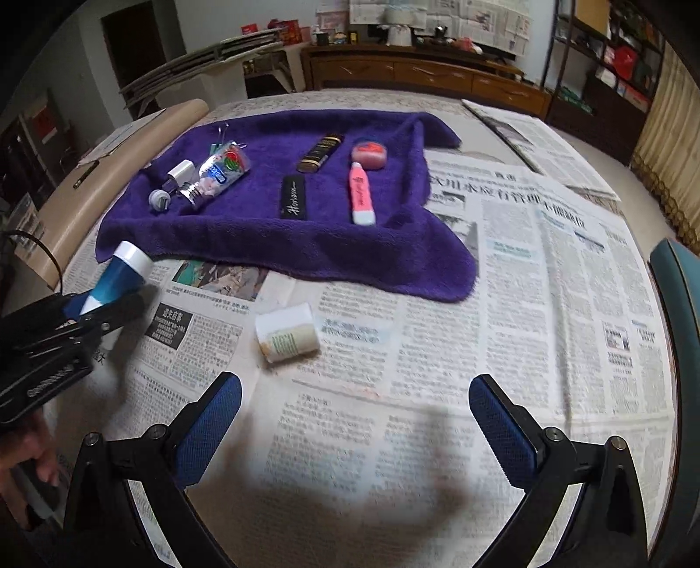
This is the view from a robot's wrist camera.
Q1. I want the one farther from the camera, the newspaper at (503,306) or pixel (462,239). Format: JSON
A1. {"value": "pixel (462,239)"}

Q2. I want the one farther from the camera, pixel (393,400) or pixel (211,303). Format: JSON
A2. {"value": "pixel (211,303)"}

Q3. I want the one farther from the camera, pixel (199,239) or pixel (166,178). Format: JSON
A3. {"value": "pixel (166,178)"}

Q4. I want the one farther from the camera, pixel (508,160) or pixel (417,506). Format: JSON
A4. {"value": "pixel (508,160)"}

Q5. Estimate how far the newspaper at (503,306) lies from pixel (462,239) in the physical scene. Measure in centimeters. No need to be exact. Format: JSON
A5. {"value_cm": 6}

